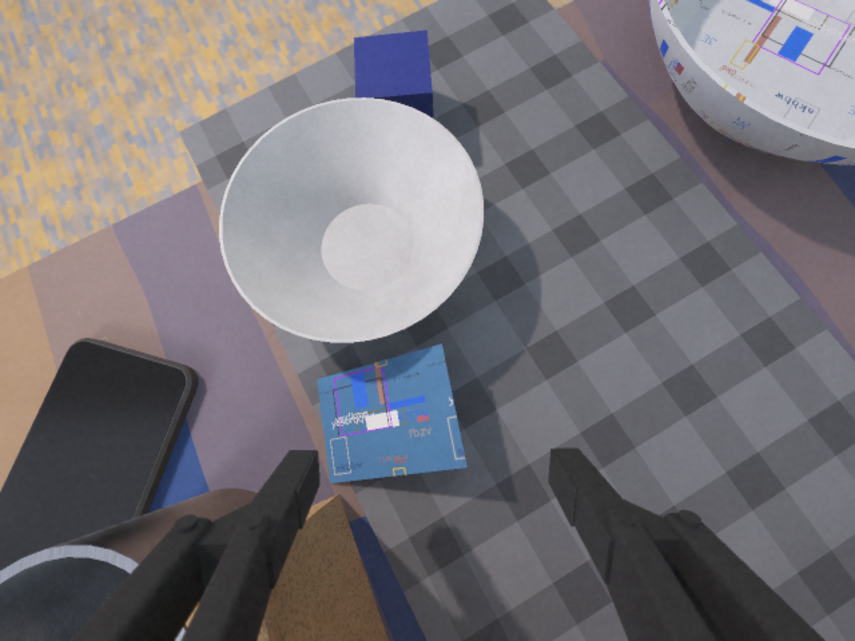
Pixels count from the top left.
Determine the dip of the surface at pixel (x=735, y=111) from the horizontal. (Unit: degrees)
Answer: 67
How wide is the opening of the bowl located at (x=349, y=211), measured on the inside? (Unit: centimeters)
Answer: 11.1
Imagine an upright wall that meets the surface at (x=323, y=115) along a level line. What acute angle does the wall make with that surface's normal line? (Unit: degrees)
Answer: 49
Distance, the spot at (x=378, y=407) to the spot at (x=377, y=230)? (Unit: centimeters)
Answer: 9.1
